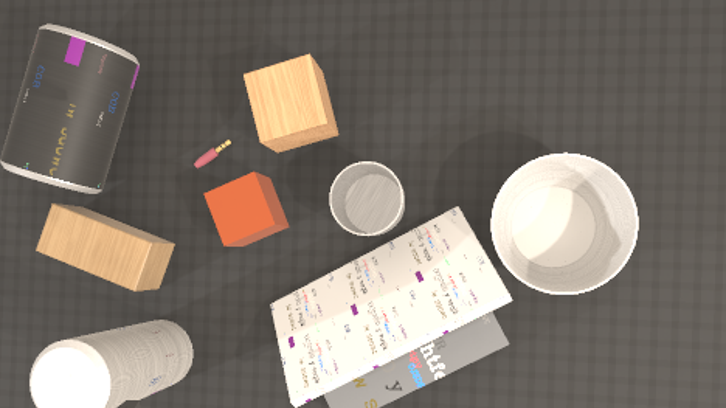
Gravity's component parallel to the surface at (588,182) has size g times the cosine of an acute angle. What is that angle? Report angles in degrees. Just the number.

25

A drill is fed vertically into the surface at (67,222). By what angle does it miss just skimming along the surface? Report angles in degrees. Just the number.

90

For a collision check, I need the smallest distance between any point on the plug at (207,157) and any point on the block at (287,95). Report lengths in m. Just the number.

0.03

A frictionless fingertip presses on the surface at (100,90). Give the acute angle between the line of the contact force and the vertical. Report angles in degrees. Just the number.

56

